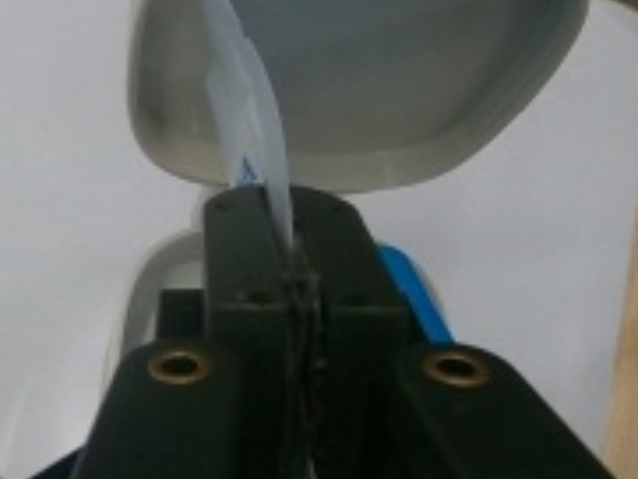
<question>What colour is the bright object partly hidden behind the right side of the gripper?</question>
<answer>Bright blue</answer>
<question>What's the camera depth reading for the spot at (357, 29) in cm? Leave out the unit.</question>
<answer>13.9</answer>
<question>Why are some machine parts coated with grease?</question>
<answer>Grease reduces friction and wear where parts move against each other.</answer>
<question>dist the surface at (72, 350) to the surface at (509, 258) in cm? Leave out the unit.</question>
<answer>17.3</answer>
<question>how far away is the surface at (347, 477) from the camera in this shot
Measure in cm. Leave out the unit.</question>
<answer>8.8</answer>
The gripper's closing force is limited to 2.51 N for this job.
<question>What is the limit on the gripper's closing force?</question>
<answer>The closing force is limited to 2.51 N.</answer>
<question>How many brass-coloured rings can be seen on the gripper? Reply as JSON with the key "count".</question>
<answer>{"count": 2}</answer>
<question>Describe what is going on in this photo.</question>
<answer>A dark gripper is holding a thin, pale, partly see-through item with a small blue mark on it. Behind it are pale grey, rounded shapes that look like an open container, resting on a white surface. A bright blue object is partly visible behind the gripper, and there is a tan strip at the right edge.</answer>
